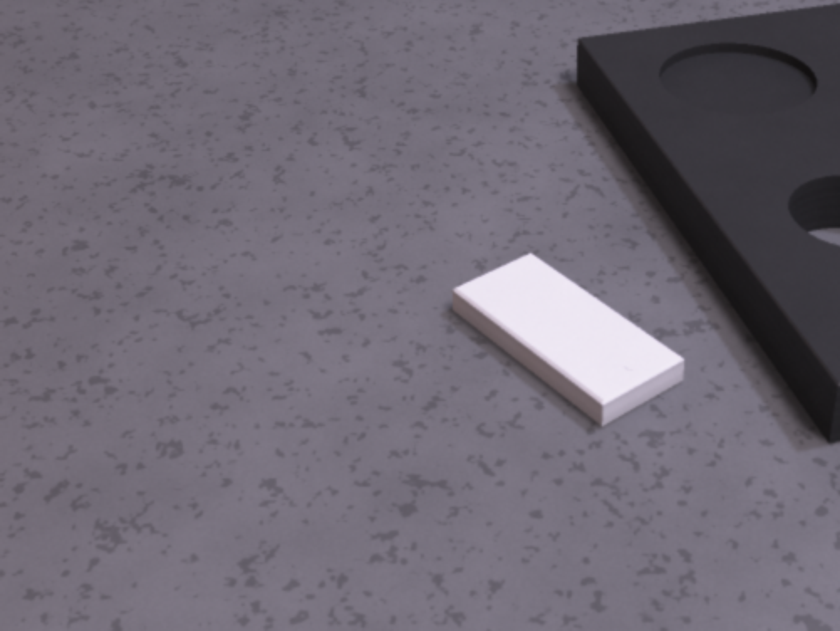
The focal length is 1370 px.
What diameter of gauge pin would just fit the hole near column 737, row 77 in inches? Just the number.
2
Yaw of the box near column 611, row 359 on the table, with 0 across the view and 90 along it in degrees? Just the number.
55
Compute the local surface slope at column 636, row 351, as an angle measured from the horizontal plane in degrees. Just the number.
0
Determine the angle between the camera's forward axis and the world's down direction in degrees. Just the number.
53
